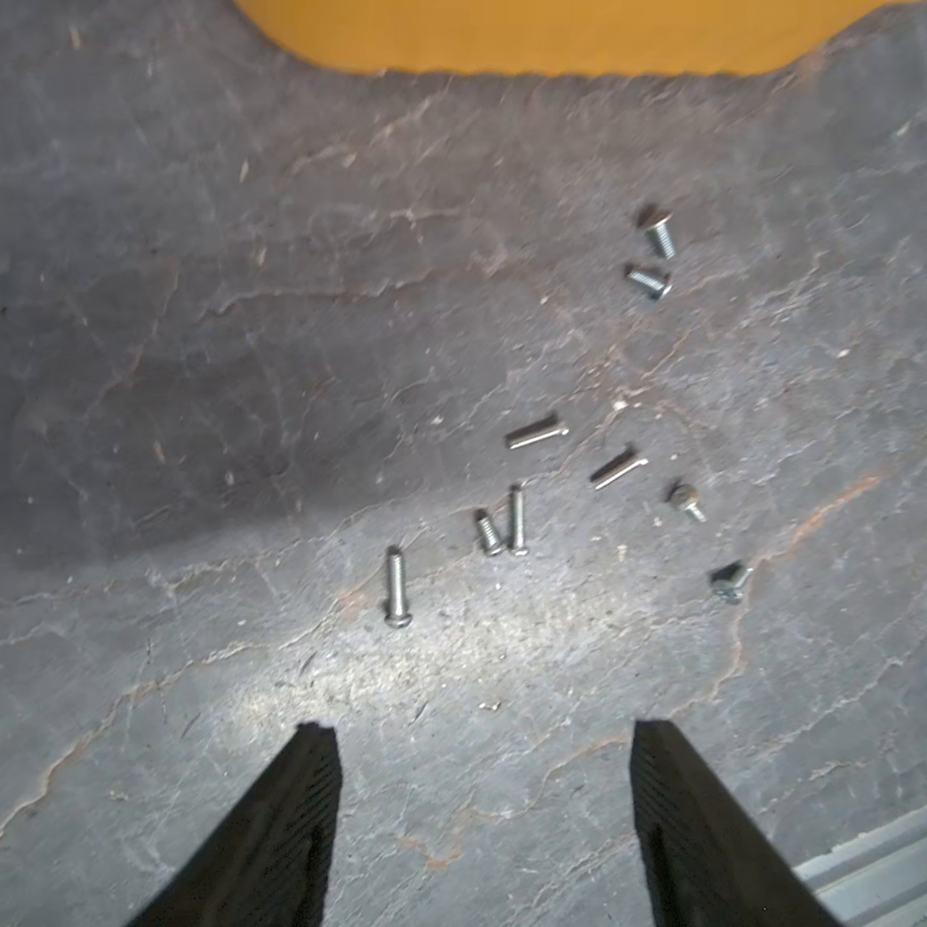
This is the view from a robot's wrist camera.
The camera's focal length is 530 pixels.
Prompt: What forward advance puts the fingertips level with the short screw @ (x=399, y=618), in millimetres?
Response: 76

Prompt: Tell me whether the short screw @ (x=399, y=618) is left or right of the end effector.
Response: left

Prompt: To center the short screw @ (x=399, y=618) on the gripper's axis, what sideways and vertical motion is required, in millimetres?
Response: left 26 and down 40

